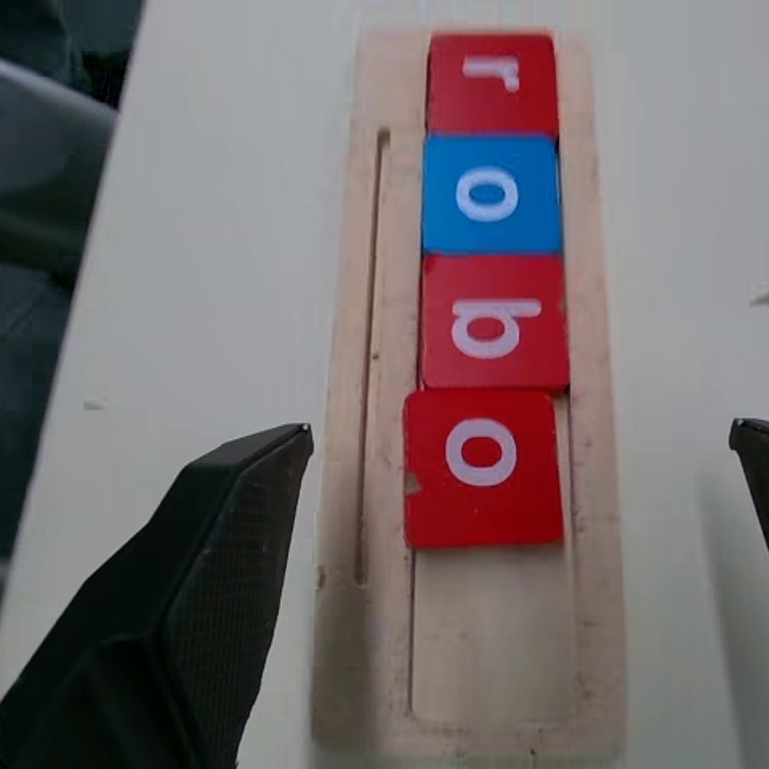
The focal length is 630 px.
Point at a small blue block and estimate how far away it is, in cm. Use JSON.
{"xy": [491, 199], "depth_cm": 14.0}
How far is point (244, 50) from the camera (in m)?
0.17
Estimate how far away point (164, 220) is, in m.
0.15
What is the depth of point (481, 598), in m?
0.12
